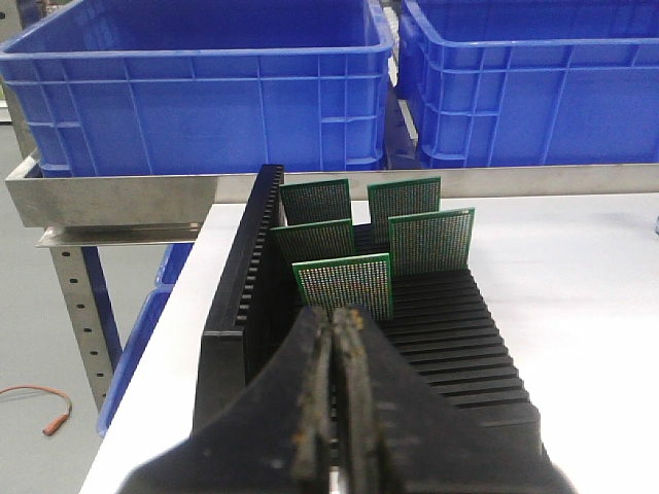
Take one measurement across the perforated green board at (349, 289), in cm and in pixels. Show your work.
Physical span: about 5.7 cm
Opposite edges: (302, 293), (390, 286)
Span in pixels = sqrt((390 - 302)^2 + (293 - 286)^2) = 88 px
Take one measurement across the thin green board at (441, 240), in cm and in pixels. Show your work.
Physical span: about 5.9 cm
Opposite edges: (390, 246), (471, 237)
Span in pixels = sqrt((471 - 390)^2 + (246 - 237)^2) = 81 px
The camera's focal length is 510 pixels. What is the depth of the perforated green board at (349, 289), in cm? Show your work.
Depth = focal length * physical span / span in pixels = 510 * 5.7 / 88 = 33.0 cm
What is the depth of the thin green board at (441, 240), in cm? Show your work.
Depth = focal length * physical span / span in pixels = 510 * 5.9 / 81 = 37.1 cm
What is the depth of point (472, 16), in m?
0.772
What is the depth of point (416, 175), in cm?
58.5
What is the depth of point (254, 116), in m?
0.551
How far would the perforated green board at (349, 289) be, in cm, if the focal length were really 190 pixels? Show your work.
Depth = focal length * physical span / span in pixels = 190 * 5.7 / 88 = 12.3 cm
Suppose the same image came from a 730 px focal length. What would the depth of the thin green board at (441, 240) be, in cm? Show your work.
Depth = focal length * physical span / span in pixels = 730 * 5.9 / 81 = 53.2 cm
